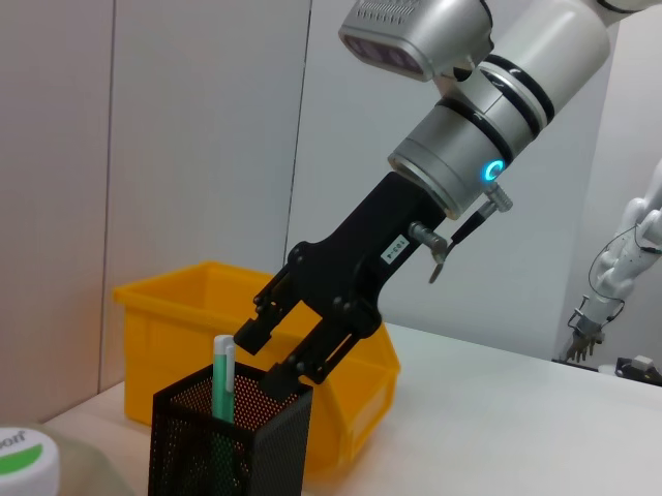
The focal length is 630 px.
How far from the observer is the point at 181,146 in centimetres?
64.5

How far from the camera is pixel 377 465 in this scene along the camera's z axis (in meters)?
0.530

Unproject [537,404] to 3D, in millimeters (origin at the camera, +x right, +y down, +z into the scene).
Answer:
(230, 167, 686)

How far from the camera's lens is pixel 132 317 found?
1.713 feet

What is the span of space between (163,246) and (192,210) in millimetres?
60

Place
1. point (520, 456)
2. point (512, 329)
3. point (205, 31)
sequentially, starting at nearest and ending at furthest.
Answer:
point (520, 456)
point (205, 31)
point (512, 329)

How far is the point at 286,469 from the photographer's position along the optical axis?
393 mm

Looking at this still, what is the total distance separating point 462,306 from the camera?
901 mm

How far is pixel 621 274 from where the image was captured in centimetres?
192.5

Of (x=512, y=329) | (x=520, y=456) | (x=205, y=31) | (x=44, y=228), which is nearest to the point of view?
(x=44, y=228)

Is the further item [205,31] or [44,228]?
[205,31]

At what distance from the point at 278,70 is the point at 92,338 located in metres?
0.434

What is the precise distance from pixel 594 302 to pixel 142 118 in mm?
1785

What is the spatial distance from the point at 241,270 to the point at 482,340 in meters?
0.426

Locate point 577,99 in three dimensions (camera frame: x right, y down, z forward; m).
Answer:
(0.324, -0.194, 0.813)

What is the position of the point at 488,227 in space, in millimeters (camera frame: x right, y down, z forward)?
(227, -32, 873)

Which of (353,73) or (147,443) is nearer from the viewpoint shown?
(147,443)

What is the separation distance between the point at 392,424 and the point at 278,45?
0.496 metres

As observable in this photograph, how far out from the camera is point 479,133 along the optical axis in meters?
0.337

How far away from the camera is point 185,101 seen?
638 millimetres

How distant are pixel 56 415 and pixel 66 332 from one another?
0.076 m

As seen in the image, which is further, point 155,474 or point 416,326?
point 416,326

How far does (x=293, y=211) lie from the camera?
0.953 metres
